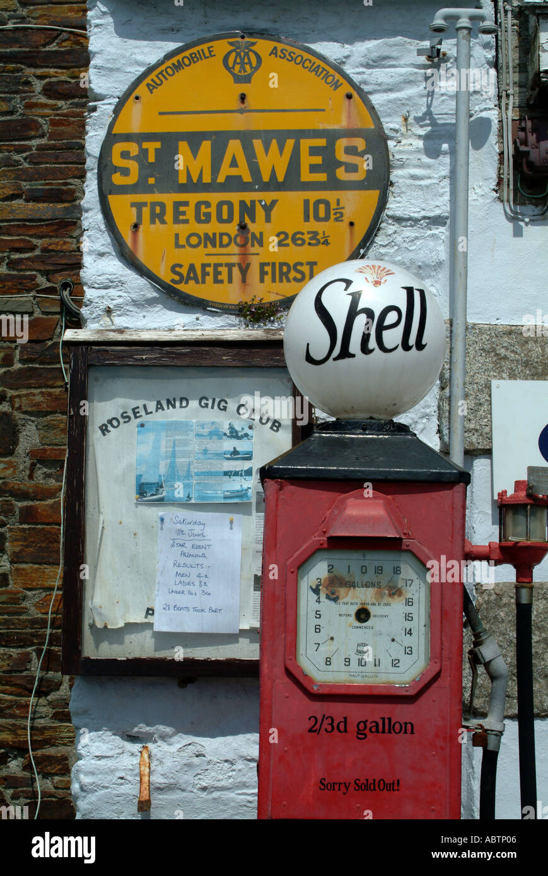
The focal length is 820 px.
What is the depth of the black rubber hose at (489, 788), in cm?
238.7
